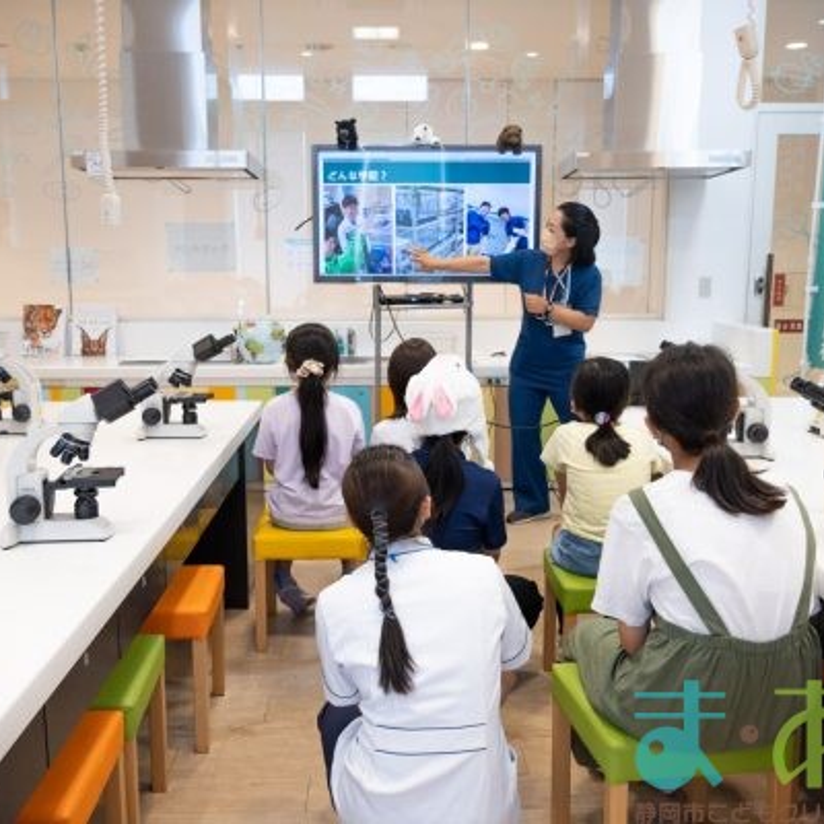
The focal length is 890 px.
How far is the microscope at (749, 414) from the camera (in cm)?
260.9
